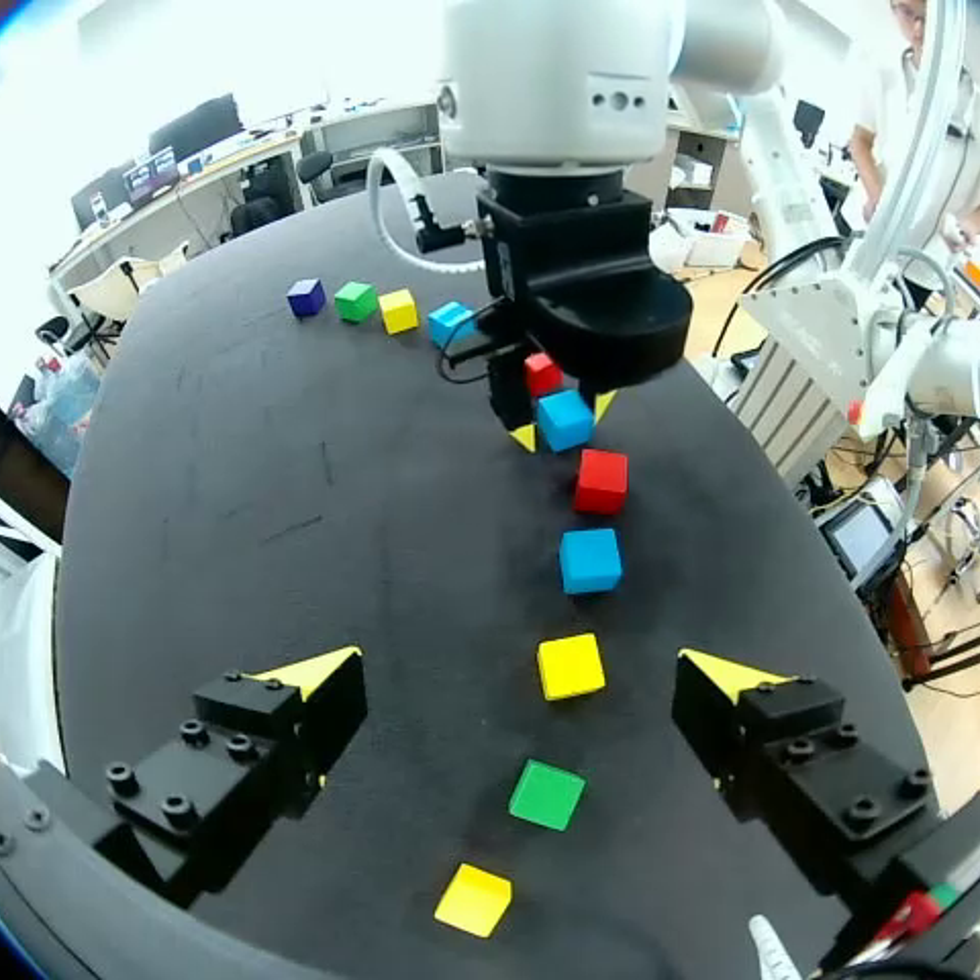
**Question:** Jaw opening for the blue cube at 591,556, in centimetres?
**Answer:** 3.5

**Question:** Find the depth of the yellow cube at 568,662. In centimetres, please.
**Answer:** 21.4

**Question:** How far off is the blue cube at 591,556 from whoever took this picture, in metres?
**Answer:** 0.244

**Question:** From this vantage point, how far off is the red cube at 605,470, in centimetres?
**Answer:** 27.4

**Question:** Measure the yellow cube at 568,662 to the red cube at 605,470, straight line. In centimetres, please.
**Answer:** 12.4

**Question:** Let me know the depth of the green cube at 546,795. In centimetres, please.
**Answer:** 17.9

